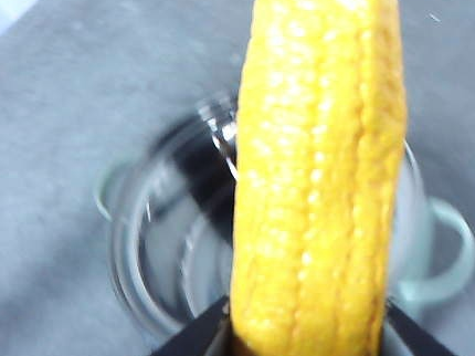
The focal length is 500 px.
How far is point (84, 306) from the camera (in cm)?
51.3
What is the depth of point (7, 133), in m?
0.678
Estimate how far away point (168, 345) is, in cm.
9.8
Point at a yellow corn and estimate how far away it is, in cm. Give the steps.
Position in the image: (317, 190)
Endpoints: (233, 208), (393, 214)
Size in the image = sqrt((393 - 233)**2 + (214 - 208)**2) = 160 px
True size ~ 3.4 cm
Depth = focal length * true size / size in the image = 500 * 3.4 / 160 = 10.6 cm
